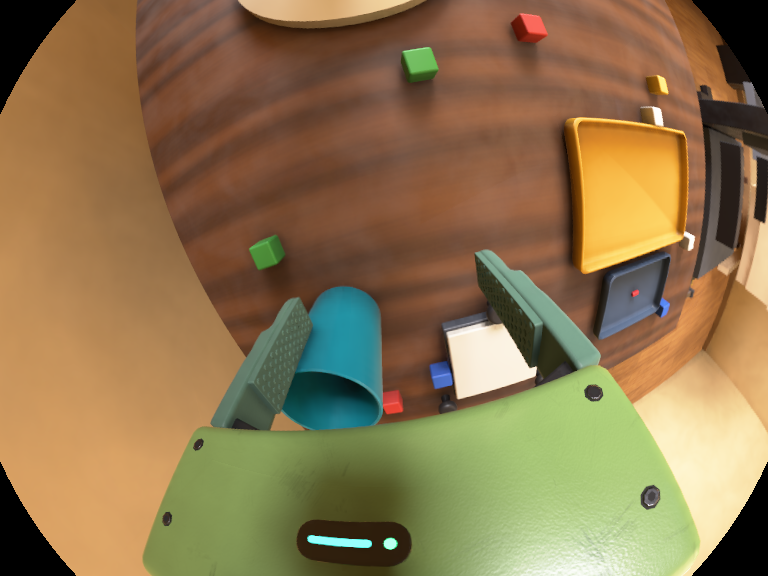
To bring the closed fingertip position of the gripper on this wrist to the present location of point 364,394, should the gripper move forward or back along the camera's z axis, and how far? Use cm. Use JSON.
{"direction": "forward", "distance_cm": 2.9}

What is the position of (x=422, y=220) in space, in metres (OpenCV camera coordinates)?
(0.029, -0.051, 0.186)

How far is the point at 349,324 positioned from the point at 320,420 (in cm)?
7.4

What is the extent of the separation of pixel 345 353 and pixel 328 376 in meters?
0.07

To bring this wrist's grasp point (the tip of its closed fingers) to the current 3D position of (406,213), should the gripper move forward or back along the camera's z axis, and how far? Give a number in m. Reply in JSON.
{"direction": "forward", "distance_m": 0.038}

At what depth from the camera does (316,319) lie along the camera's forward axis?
16.8 cm

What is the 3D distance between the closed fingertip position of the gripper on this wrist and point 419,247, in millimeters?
66

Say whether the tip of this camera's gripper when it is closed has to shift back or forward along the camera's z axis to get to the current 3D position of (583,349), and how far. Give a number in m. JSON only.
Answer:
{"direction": "back", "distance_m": 0.090}

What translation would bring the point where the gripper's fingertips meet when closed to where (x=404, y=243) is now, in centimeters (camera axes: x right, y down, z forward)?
(1.4, -3.7, 4.9)

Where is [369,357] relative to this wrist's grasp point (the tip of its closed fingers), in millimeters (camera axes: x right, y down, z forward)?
(-11, 40, 3)

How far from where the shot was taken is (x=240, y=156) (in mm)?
160

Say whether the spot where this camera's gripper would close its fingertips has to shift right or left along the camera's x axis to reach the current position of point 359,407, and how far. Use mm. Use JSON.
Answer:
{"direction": "left", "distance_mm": 20}

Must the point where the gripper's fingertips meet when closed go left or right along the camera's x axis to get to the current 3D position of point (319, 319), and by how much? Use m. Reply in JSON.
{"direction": "left", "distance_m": 0.046}

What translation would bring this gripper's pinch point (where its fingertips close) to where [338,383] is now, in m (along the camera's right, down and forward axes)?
(-0.039, 0.075, 0.046)

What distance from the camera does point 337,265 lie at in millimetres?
204

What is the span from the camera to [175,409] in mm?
381

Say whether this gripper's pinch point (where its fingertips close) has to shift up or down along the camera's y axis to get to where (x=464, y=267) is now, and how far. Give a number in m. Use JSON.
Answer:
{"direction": "up", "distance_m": 0.019}

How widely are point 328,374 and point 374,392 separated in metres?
0.08

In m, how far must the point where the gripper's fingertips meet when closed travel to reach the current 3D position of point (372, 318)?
0.05

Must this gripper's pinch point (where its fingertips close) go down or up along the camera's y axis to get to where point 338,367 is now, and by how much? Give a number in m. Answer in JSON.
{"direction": "down", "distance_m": 0.039}
